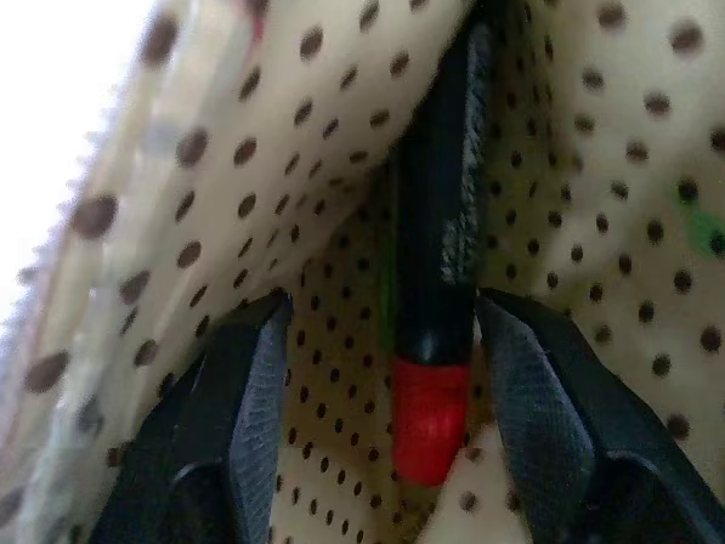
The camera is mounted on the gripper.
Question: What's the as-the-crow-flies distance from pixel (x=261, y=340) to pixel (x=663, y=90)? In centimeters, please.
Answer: About 7.5 cm.

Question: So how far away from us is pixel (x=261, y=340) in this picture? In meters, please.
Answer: About 0.077 m.

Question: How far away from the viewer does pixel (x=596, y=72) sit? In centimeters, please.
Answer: About 8.1 cm.

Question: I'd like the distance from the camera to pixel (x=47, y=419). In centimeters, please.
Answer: About 5.6 cm.

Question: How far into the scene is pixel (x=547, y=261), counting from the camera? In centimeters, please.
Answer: About 11.2 cm.

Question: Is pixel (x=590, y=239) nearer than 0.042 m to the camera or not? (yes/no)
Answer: No.

